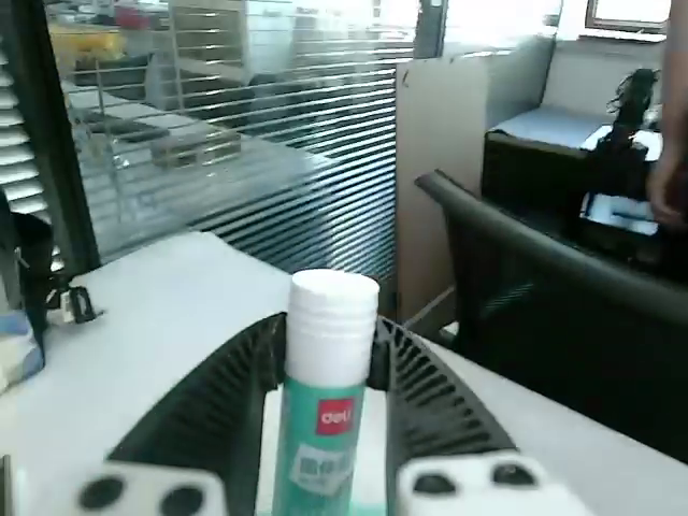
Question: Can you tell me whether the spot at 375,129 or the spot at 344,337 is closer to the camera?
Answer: The spot at 344,337.

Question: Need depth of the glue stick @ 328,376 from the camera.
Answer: 4.8 inches.

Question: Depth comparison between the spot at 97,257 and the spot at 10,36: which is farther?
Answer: The spot at 97,257.

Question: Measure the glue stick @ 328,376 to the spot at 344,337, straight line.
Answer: 0.4 inches.

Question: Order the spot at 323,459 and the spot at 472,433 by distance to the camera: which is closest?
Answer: The spot at 472,433.

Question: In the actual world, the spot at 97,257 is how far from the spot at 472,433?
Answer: 27.5 inches.

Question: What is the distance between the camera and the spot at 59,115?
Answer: 22.8 inches.

